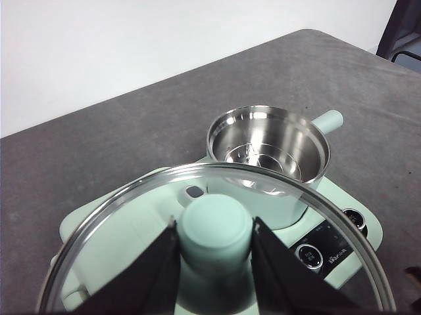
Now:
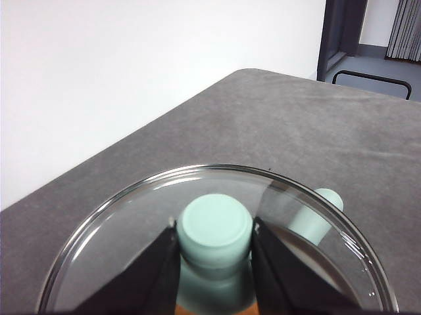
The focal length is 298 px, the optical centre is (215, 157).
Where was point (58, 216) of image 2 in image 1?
[160, 104]
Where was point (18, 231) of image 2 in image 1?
[135, 107]
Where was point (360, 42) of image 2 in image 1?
out of view
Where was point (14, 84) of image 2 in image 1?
[150, 9]
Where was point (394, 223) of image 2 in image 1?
[381, 156]
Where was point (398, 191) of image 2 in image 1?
[394, 139]
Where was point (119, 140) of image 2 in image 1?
[200, 66]
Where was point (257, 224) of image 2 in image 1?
on the gripper
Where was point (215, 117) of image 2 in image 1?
[275, 64]
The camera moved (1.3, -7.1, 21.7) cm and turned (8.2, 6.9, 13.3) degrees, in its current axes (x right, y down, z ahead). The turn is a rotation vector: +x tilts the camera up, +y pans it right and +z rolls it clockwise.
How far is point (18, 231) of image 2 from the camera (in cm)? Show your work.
Match in image 1: (135, 107)
Lens distortion: small
Corrected for the turn = (135, 107) rotated by (-8.2, -6.9, -13.3) degrees = (91, 173)
Disparity in x = 91 − 18 = 73 px
Pixels from centre = 91 − 215 = -124 px
Depth = (focal length × move right − pixels from centre × move ahead) / disparity = (298 × 1.3 − (-124) × 21.7) / 73 = (387.4 − (-2690.8)) / 73 = 3078.2 / 73 = 42.2 cm
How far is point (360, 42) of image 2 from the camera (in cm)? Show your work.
Match in image 1: out of view, so can't triangulate
Estimated depth ≈ 307.8 cm
